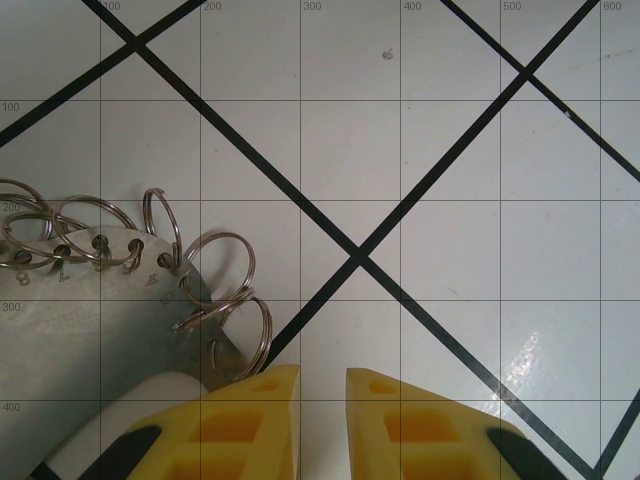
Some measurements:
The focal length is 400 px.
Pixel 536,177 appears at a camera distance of 14 cm.
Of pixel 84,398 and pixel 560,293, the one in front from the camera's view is pixel 84,398.
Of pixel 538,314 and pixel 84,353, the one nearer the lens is pixel 84,353.
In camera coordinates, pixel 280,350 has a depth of 12 cm.
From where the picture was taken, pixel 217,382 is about 11 cm away.
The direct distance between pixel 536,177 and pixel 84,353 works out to 16 cm.
